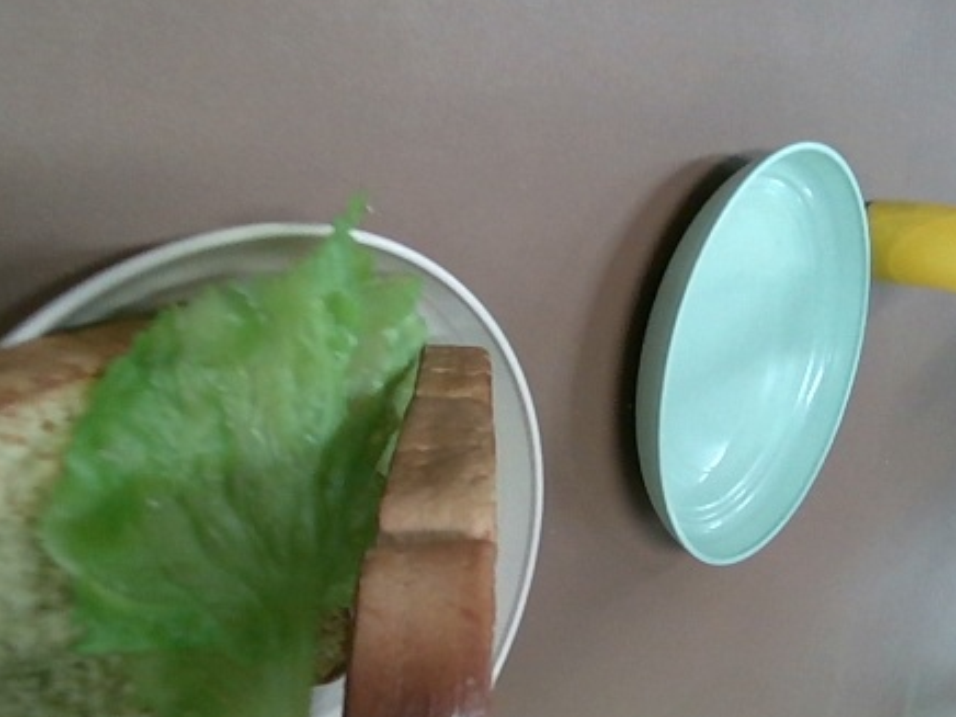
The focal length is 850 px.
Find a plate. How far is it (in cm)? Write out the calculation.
Position in the image: (753, 338)
Opposite edges: (699, 558), (803, 143)
Apparent size = sqrt((803 - 699)^2 + (558 - 143)^2) = 428 px
Physical size: about 19.2 cm
Distance from the camera = focal length * physical size / apparent size = 850 * 19.2 / 428 = 38.1 cm
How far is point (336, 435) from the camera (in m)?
0.172
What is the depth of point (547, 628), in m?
0.363
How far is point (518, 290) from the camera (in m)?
0.299
